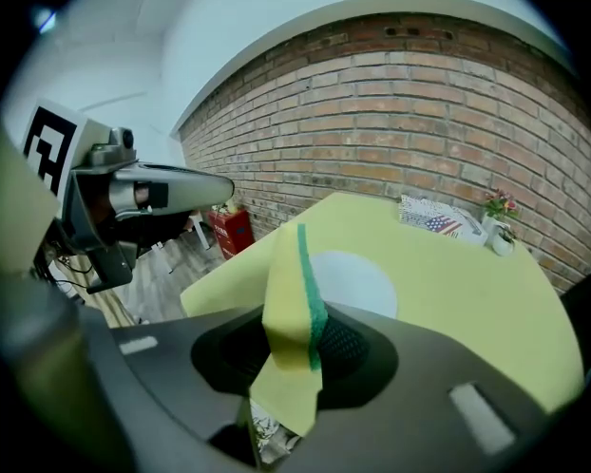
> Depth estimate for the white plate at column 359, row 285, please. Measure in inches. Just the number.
7.2
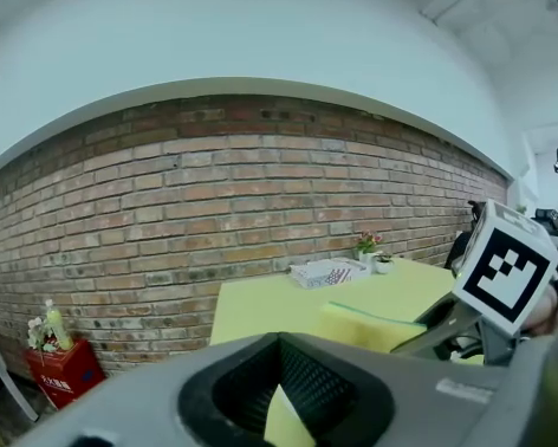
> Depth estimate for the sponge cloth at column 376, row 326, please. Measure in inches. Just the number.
7.1
